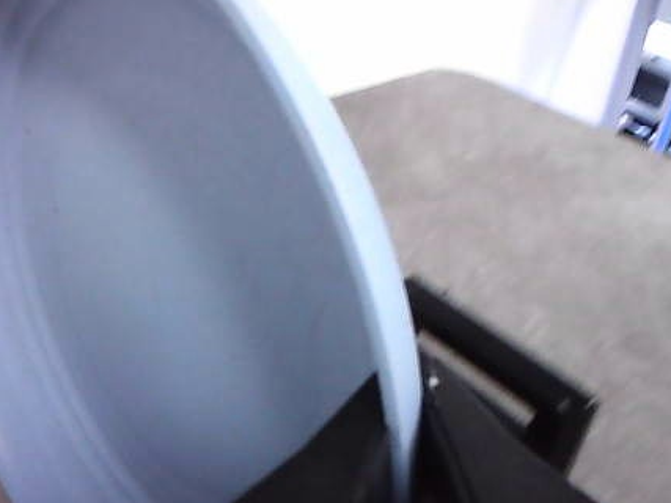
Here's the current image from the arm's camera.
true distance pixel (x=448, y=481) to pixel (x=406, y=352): 2cm
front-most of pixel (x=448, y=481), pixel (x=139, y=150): Pixel (x=448, y=481)
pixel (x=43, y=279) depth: 21cm
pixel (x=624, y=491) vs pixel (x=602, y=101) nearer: Pixel (x=624, y=491)
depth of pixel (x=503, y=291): 51cm
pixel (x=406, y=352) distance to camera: 11cm
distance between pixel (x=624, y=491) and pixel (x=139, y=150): 33cm
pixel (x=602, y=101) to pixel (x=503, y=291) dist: 96cm
